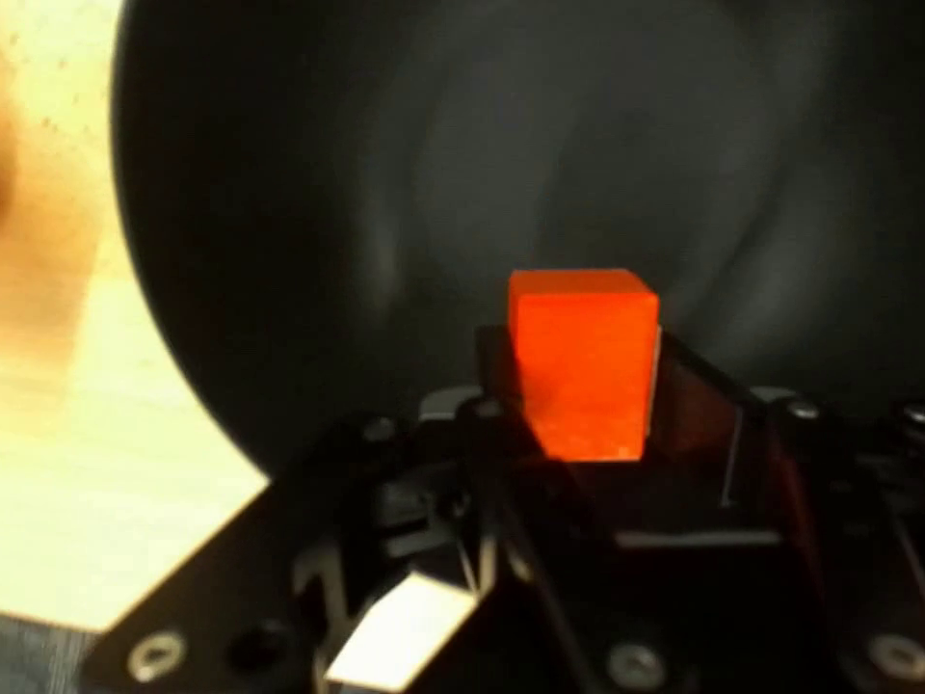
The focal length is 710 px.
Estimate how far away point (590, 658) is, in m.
0.07
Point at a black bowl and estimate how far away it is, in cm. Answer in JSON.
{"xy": [807, 155], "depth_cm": 16.8}
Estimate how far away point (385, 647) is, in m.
0.27
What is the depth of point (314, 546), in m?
0.09
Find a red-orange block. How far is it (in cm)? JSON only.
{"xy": [585, 311], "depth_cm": 14.2}
